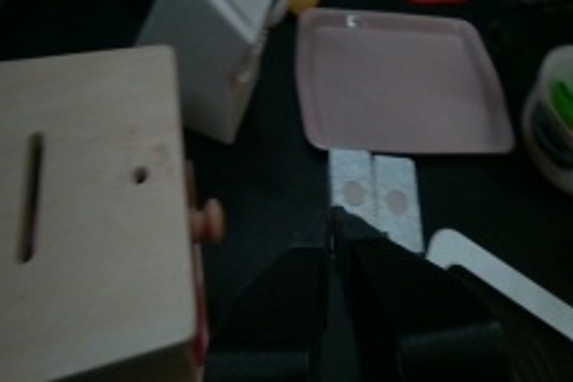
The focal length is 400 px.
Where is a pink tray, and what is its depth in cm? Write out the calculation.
Position in the image: (365, 80)
Opposite edges: (404, 16), (404, 151)
Apparent span = 151 - 16 = 135 px
True span: about 16.5 cm
Distance = focal length * true span / apparent span = 400 * 16.5 / 135 = 48.9 cm
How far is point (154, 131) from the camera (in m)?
0.248
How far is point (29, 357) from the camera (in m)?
0.185
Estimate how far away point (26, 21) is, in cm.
44.7
